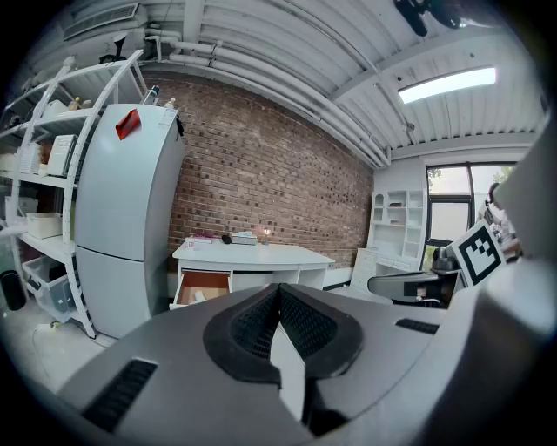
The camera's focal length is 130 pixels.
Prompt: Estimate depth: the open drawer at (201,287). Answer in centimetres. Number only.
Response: 73.0

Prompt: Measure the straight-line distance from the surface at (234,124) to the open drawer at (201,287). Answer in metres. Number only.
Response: 1.552

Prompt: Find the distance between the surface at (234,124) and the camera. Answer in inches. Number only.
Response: 47.3

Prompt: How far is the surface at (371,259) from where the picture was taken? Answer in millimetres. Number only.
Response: 1934

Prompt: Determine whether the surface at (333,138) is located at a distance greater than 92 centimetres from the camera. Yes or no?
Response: yes

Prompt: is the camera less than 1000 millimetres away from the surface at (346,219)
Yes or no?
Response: no

